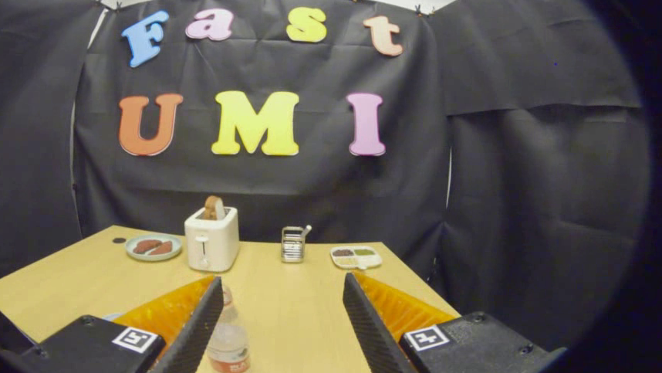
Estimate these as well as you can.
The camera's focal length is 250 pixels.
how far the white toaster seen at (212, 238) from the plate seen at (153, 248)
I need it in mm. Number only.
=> 249
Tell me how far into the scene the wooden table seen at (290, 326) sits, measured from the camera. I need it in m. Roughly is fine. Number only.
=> 0.41
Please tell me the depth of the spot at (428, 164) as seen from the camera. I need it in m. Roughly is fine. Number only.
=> 1.03
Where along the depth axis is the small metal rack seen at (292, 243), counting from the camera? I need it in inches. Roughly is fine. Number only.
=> 28
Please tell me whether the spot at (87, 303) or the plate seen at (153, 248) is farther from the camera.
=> plate seen at (153, 248)
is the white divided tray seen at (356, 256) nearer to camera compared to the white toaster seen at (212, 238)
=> no
